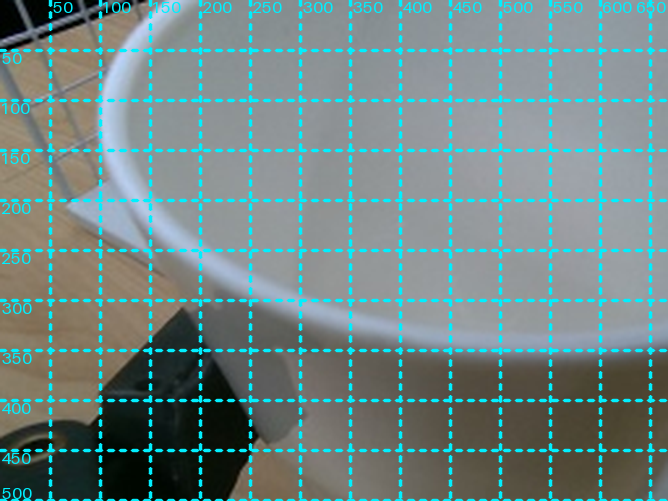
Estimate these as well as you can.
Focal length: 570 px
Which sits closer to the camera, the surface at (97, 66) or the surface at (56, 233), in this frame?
The surface at (56, 233).
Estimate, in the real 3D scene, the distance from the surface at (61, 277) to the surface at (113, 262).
2.2 centimetres.
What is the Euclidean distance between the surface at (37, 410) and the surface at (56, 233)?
10.4 centimetres.
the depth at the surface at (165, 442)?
6.9 centimetres.
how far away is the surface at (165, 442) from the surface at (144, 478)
0.7 centimetres.
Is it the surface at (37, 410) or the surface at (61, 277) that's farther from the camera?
The surface at (61, 277).
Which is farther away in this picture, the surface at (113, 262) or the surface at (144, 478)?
The surface at (113, 262).
